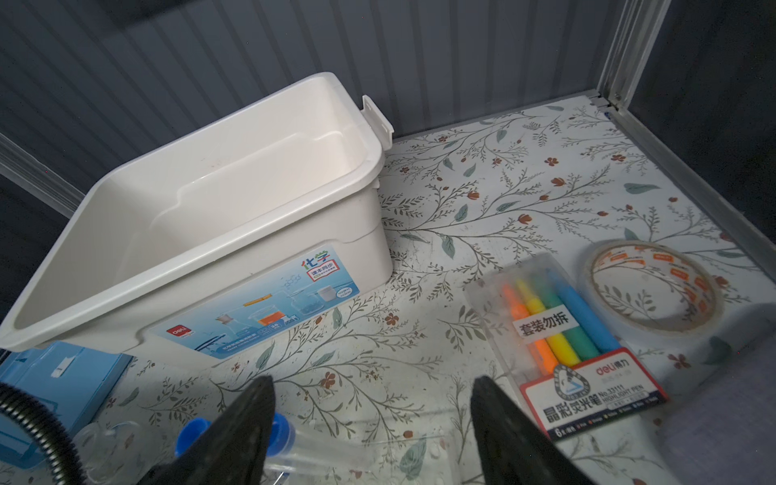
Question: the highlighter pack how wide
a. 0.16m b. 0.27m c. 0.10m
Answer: c. 0.10m

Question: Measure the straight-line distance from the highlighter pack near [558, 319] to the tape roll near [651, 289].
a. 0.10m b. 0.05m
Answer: a. 0.10m

